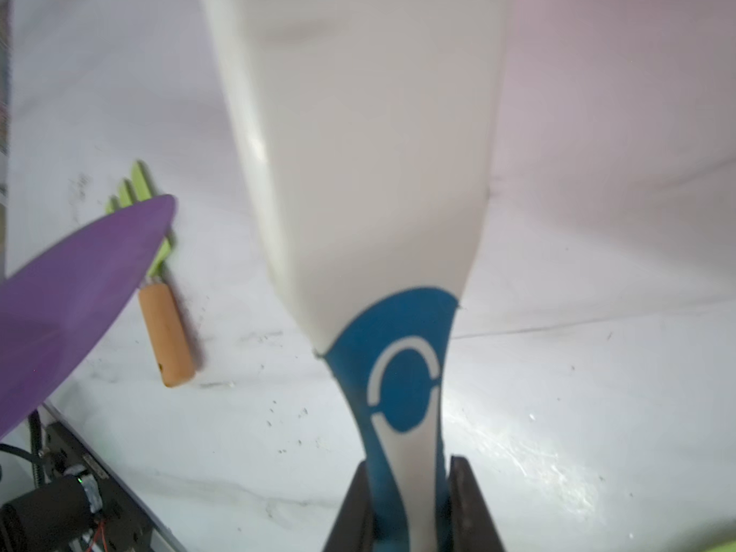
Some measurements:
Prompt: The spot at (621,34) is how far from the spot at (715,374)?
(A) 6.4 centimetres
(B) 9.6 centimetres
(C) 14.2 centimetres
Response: C

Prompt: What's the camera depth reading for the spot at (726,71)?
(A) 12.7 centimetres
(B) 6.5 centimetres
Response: A

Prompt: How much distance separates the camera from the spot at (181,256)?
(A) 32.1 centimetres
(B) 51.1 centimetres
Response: A

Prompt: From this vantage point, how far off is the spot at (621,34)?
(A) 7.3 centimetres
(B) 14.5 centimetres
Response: B

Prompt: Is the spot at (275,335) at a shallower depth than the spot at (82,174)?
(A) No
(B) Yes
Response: B

